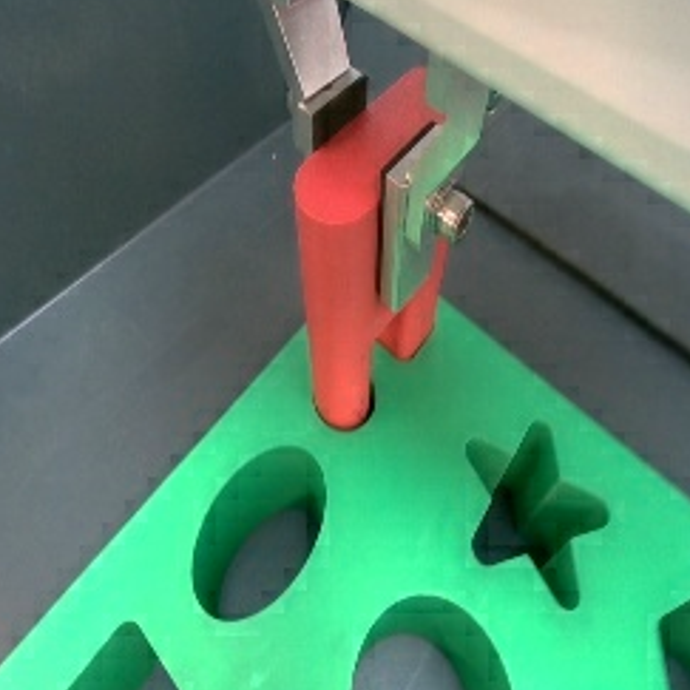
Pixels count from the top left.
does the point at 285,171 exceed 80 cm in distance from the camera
nope
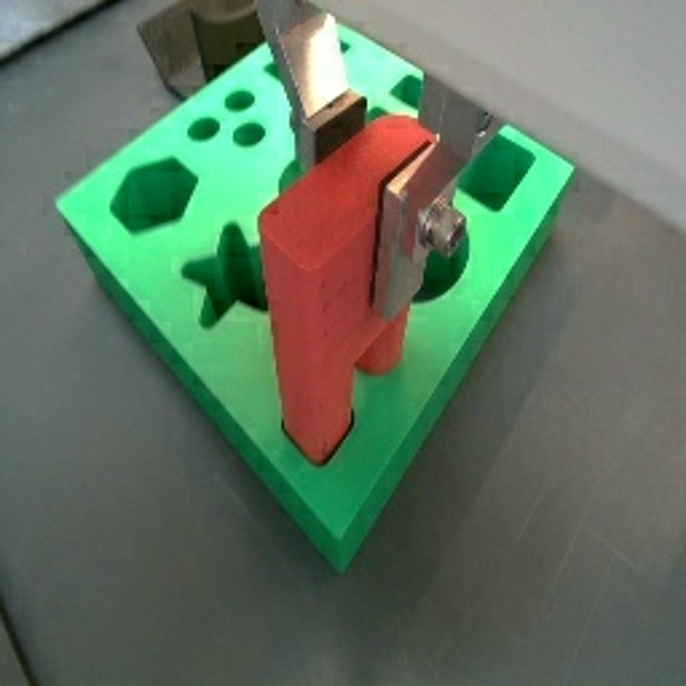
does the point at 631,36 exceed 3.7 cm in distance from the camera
yep
